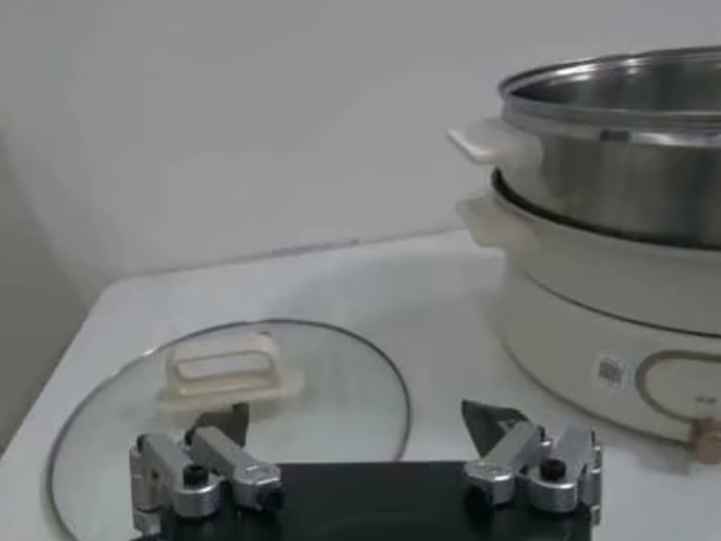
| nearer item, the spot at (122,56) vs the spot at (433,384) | The spot at (433,384) |
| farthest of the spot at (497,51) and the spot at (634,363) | The spot at (497,51) |
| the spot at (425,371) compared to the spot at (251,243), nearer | The spot at (425,371) |
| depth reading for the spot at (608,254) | 33.5 cm |
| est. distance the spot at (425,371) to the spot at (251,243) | 33.9 cm |
